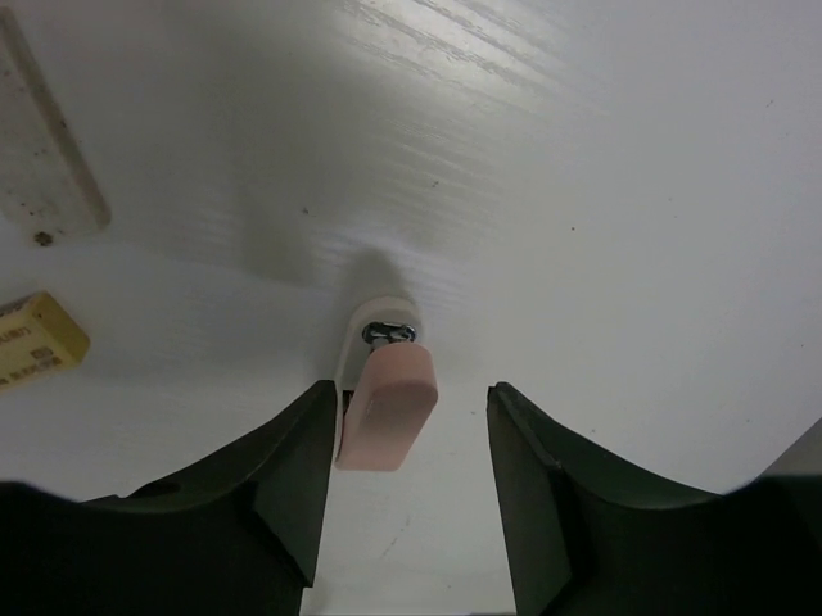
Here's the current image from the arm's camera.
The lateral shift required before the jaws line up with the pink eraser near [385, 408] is 0.8 centimeters to the left.
